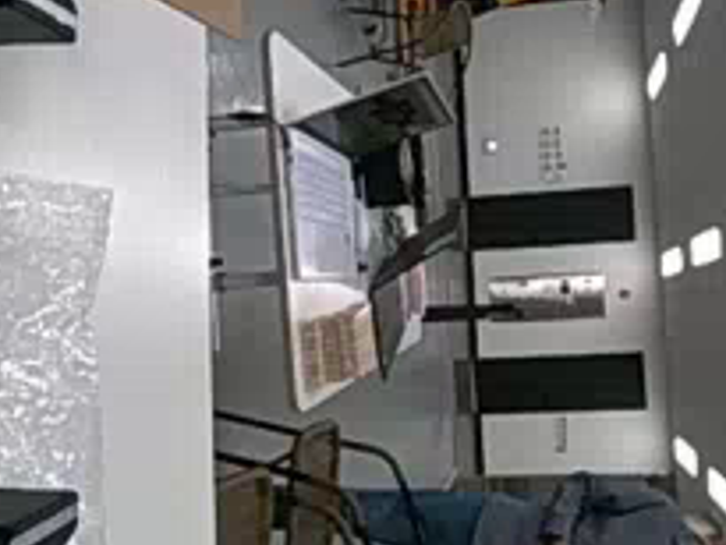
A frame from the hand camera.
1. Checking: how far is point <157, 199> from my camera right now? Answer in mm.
Approximately 582mm.
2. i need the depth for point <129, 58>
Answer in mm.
Approximately 554mm.
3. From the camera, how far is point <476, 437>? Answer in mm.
Approximately 8942mm.
